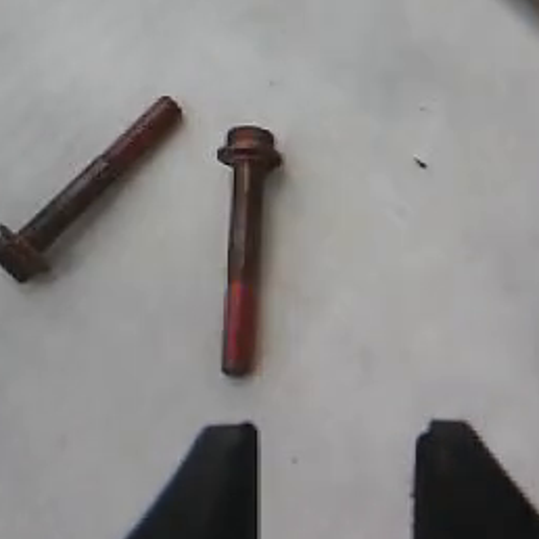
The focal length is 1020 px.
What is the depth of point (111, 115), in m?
0.336
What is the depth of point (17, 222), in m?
0.326
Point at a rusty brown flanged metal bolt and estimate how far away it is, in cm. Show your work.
Position in the image: (19, 251)
Opposite edges: (3, 266), (170, 131)
Size in the image = sqrt((170 - 3)^2 + (266 - 131)^2) = 215 px
Real size: about 6.6 cm
Distance = focal length * real size / size in the image = 1020 * 6.6 / 215 = 31.3 cm
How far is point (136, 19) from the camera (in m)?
0.348
